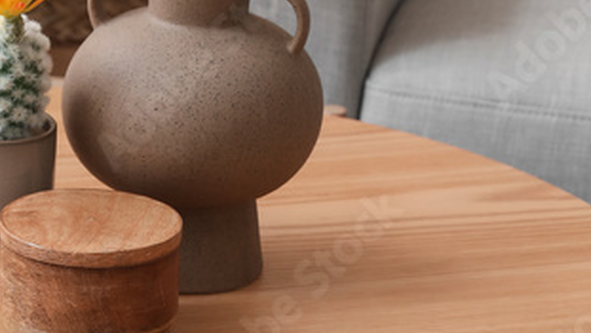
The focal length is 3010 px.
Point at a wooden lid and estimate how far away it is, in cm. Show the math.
Location: (90, 227)
Edges: (0, 225), (181, 231)
Span in the image = sqrt((181 - 0)^2 + (231 - 225)^2) = 181 px
Physical span: about 11.2 cm
Distance = focal length * physical span / span in the image = 3010 * 11.2 / 181 = 186.3 cm
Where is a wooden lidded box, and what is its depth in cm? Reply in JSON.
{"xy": [88, 274], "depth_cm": 183.6}
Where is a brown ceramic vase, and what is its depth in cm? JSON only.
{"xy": [196, 80], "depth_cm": 190.6}
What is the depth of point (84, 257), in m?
1.826
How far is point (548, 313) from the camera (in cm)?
195.6
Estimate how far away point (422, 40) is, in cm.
252.0
